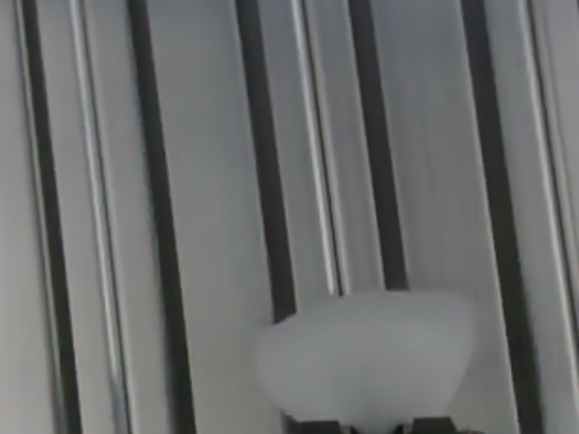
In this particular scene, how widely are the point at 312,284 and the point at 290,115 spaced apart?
60 mm

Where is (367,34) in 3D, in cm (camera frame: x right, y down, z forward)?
(2.8, -6.5, 30.0)

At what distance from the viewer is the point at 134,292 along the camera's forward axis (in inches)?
12.19

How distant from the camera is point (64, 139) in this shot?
12.47 inches

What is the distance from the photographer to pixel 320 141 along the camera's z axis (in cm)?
30.1

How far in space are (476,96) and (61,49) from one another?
15.0 cm

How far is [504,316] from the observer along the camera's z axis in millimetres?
287

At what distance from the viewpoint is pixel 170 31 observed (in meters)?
0.31

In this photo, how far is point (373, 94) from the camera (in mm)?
298

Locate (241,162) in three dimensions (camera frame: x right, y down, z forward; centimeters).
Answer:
(-1.7, -1.9, 30.5)

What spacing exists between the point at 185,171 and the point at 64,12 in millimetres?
73

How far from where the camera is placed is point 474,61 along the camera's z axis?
0.29 meters

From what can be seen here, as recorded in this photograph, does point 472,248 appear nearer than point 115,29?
Yes

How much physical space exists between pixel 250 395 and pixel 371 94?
0.373 feet

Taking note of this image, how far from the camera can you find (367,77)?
0.981 feet

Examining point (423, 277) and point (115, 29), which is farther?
point (115, 29)

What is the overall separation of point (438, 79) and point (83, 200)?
0.439 feet

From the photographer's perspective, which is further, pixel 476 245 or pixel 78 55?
pixel 78 55

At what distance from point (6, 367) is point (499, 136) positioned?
19.3 centimetres

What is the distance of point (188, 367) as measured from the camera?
30.5 cm

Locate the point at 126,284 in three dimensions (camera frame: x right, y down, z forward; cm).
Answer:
(-5.7, 2.4, 31.0)
